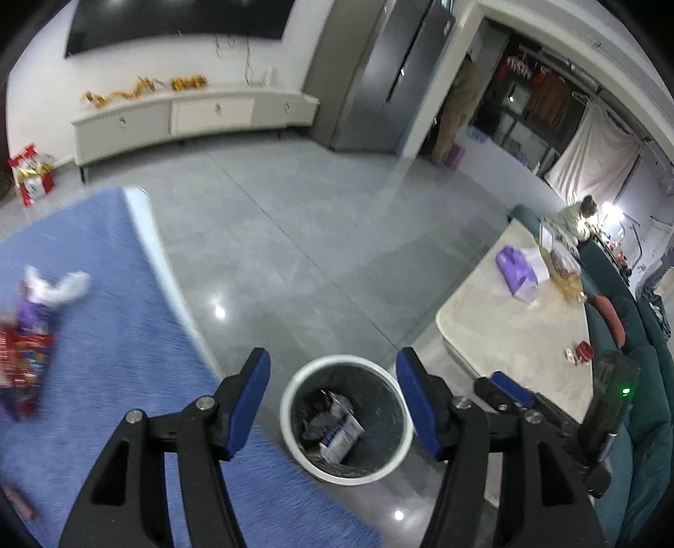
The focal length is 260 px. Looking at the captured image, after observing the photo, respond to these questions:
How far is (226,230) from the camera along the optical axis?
3.148 feet

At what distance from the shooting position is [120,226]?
258mm

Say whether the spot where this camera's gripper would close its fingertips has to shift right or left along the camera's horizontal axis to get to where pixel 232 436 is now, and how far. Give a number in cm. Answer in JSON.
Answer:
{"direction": "left", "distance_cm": 3.2}

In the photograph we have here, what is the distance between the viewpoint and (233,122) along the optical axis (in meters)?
1.41

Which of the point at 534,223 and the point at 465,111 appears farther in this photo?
the point at 465,111

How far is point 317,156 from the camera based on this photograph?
1723 mm

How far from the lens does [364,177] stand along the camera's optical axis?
1712mm

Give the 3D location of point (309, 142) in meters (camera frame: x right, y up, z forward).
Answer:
(-0.192, 1.171, 1.902)

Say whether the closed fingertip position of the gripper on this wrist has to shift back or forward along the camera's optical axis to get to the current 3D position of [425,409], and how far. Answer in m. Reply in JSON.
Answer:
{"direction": "back", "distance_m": 0.047}

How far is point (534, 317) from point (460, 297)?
29.4cm

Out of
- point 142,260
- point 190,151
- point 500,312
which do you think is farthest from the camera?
point 190,151

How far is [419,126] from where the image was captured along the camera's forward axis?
221.1 cm

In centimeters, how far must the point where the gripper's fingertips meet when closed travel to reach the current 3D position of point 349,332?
71.0

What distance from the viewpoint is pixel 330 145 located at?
6.092 feet

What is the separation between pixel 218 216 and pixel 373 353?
0.82 metres

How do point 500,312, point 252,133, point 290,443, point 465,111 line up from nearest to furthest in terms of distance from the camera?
point 290,443 < point 500,312 < point 252,133 < point 465,111

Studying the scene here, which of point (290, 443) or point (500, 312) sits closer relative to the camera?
point (290, 443)

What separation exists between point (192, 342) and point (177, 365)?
0.03 metres

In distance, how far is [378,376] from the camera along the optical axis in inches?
18.62

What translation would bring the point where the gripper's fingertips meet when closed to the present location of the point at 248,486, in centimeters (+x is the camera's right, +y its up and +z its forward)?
(-6.4, -12.0, 1.5)

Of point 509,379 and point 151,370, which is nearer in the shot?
point 151,370

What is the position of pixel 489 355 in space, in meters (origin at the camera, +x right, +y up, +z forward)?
(0.274, -0.124, 0.382)

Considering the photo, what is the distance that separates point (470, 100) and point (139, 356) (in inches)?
129.76

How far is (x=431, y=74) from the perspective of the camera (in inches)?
67.18

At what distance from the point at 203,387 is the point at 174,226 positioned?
940 mm

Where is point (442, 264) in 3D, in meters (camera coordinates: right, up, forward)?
(0.579, 0.103, 1.283)

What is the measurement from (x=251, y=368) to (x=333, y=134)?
2.08m
